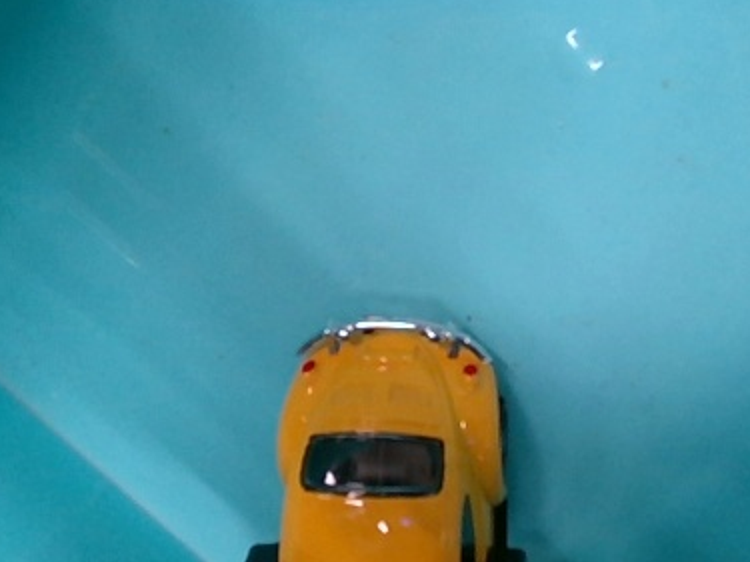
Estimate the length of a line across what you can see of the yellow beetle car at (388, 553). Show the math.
Actual size ≈ 3.7 cm
Edges: (281, 553), (485, 553)
Size in the image = 485 - 281 = 204 px
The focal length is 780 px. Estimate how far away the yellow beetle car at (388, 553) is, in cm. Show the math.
Depth = focal length * actual size / size in the image = 780 * 3.7 / 204 = 14.1 cm
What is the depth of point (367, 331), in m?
0.160
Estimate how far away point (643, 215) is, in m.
0.152
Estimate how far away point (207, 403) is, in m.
0.182
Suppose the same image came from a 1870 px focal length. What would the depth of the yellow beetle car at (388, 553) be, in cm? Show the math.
Depth = focal length * actual size / size in the image = 1870 * 3.7 / 204 = 33.9 cm
